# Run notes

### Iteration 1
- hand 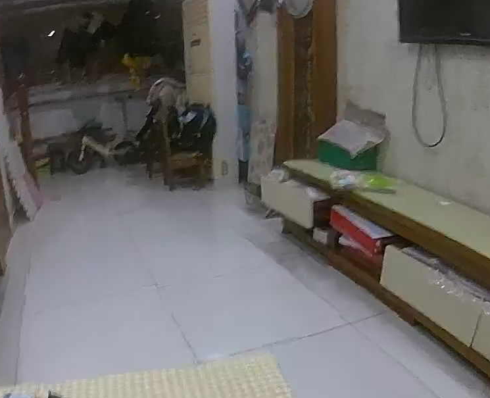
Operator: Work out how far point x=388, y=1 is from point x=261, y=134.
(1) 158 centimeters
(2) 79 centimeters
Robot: (1)
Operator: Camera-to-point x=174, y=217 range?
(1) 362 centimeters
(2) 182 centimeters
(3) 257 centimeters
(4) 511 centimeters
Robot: (3)
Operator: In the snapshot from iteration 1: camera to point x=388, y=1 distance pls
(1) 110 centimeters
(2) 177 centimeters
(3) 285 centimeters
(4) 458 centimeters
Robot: (2)
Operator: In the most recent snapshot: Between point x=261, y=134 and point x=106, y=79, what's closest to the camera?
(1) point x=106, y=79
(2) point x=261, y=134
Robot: (2)

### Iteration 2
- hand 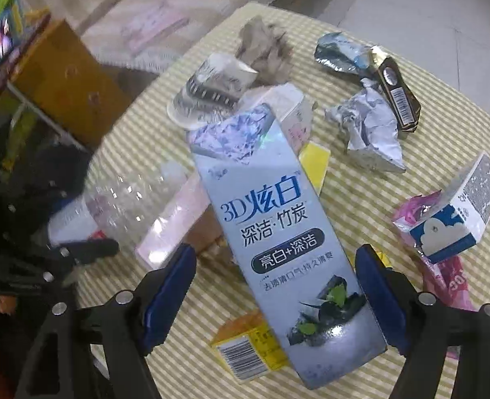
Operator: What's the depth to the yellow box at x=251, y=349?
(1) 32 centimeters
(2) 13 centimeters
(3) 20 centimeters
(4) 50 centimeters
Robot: (2)
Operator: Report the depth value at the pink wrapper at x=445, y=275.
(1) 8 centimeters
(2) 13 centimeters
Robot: (2)
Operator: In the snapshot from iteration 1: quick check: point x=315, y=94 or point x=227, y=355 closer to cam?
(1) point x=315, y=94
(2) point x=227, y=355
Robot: (2)

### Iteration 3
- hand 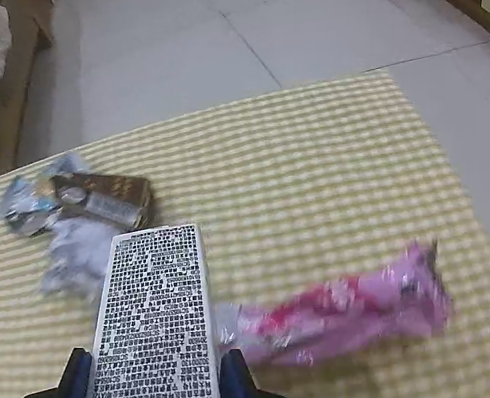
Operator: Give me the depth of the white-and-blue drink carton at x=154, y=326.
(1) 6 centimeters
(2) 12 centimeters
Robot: (2)
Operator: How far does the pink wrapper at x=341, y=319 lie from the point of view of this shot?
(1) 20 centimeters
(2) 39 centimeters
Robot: (1)
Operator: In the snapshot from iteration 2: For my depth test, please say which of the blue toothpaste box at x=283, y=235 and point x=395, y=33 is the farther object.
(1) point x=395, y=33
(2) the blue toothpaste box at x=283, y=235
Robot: (1)
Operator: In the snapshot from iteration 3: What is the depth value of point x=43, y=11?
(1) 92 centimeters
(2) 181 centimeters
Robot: (2)
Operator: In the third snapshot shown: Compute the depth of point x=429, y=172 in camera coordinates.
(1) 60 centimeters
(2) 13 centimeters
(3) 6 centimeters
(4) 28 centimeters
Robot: (4)
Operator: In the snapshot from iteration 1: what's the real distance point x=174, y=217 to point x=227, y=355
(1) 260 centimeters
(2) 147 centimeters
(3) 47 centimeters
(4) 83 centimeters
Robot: (2)
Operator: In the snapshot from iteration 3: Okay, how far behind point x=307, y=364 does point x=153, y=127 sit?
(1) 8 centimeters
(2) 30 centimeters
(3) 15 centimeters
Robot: (3)
